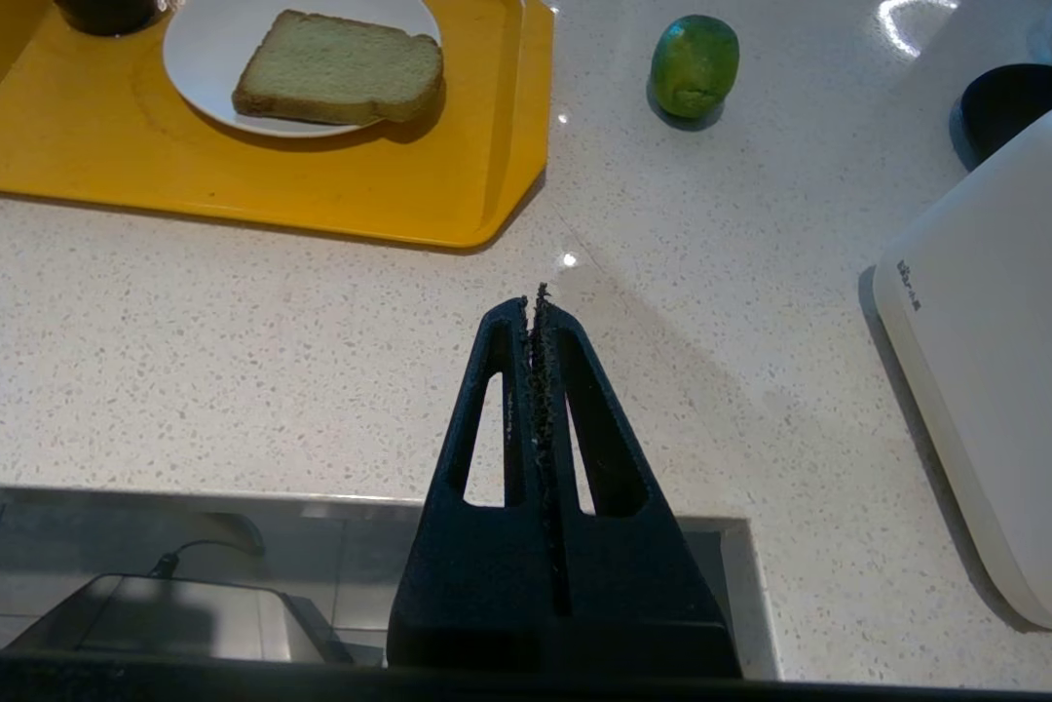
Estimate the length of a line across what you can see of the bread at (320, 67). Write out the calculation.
True span ≈ 13.7 cm
Endpoints: (249, 60), (441, 79)
Span in the image = √((441 − 249)² + (79 − 60)²) = 193 px
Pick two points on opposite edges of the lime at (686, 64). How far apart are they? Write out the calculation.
True span ≈ 6.2 cm
Endpoints: (653, 56), (736, 77)
Span in the image = √((736 − 653)² + (77 − 56)²) = 86 px
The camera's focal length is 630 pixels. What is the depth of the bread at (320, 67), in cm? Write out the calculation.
Depth = focal length × true span / span in the image = 630 × 13.7 / 193 = 44.7 cm
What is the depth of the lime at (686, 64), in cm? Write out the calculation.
Depth = focal length × true span / span in the image = 630 × 6.2 / 86 = 45.4 cm
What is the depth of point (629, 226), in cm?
43.6
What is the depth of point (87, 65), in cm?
46.0
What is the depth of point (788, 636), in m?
0.317
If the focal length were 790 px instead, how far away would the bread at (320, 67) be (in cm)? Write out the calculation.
Depth = focal length × true span / span in the image = 790 × 13.7 / 193 = 56.1 cm
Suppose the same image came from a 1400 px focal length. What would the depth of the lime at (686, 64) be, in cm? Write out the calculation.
Depth = focal length × true span / span in the image = 1400 × 6.2 / 86 = 100.9 cm
